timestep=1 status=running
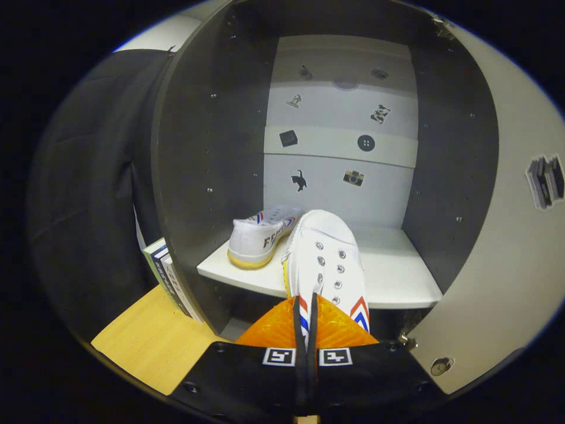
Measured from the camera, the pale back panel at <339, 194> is 15.8 inches away.
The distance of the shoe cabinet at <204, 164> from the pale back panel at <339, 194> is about 11.1 inches.
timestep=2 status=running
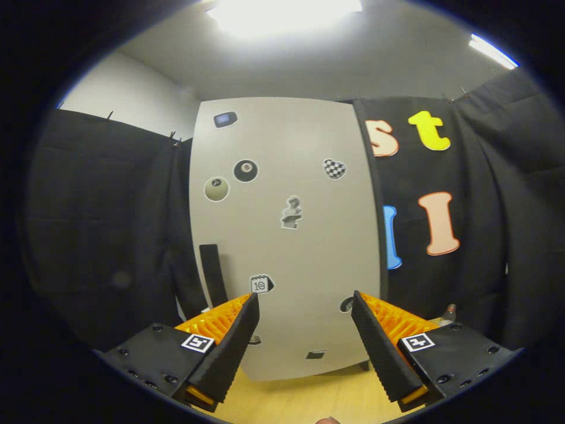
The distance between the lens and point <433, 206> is 25.7 inches.
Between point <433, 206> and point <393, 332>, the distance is 32.9 inches.
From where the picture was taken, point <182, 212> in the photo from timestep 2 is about 35.9 inches away.
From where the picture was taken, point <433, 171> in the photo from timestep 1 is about 9.6 inches away.
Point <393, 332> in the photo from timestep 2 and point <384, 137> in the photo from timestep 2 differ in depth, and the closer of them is point <393, 332> in the photo from timestep 2.
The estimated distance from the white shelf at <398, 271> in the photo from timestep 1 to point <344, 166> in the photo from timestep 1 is 10.2 inches.
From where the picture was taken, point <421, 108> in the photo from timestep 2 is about 27.6 inches away.
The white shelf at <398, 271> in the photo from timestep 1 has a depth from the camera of 9.0 inches.
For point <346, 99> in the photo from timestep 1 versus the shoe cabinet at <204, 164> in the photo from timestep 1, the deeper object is point <346, 99> in the photo from timestep 1.
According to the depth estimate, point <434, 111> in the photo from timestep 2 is 26.3 inches from the camera.
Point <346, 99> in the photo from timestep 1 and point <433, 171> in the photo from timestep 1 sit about 9.8 inches from each other.
